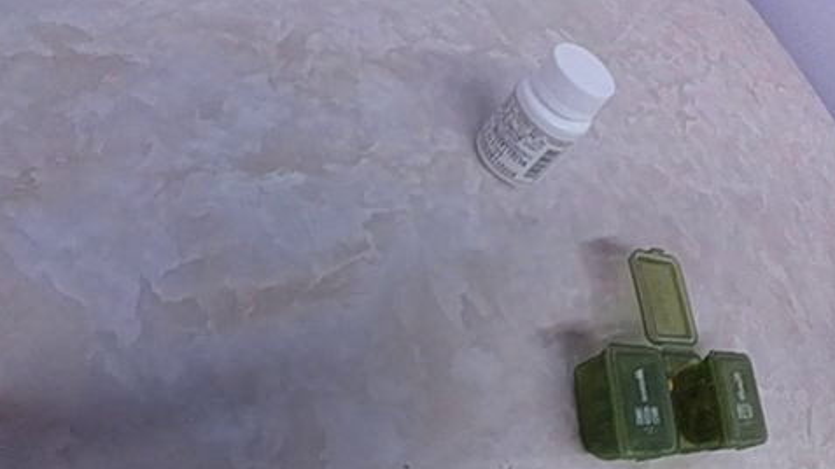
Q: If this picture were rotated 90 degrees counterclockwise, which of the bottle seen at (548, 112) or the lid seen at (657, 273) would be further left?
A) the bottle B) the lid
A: A
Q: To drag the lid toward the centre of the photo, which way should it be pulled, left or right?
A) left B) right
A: A
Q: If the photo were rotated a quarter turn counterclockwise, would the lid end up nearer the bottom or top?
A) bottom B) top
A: B
